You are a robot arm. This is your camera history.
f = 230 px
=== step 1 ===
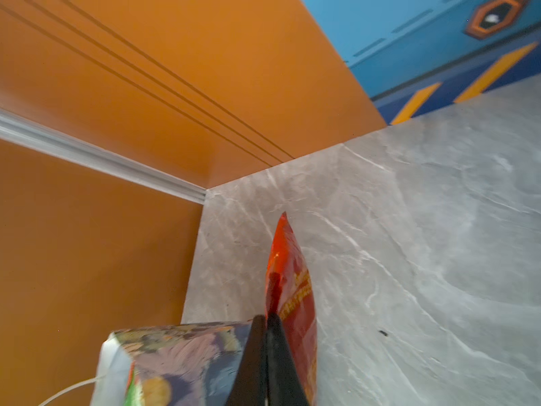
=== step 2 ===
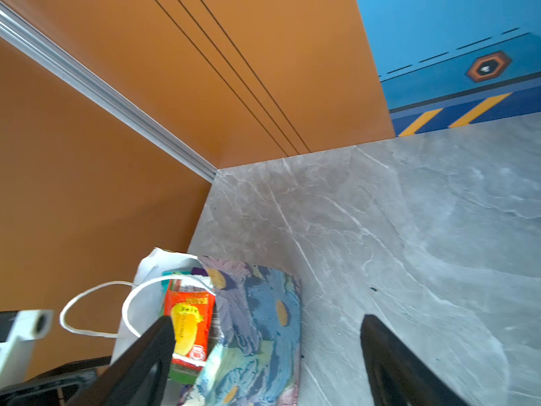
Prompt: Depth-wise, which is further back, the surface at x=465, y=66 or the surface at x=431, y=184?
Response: surface at x=431, y=184

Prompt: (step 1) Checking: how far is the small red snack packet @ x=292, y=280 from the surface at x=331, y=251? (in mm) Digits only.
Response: 312

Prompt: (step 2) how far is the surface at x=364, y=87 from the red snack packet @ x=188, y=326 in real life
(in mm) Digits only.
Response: 454

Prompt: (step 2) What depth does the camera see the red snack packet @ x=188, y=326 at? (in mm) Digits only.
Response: 301

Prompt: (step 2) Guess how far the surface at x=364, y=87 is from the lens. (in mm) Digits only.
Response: 407

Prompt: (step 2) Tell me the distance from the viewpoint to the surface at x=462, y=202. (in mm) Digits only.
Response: 371

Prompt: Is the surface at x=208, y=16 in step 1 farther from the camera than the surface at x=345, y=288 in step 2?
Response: nope

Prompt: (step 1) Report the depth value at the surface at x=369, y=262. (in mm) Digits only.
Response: 350

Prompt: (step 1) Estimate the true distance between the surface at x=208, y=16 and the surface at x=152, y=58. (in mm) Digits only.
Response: 113

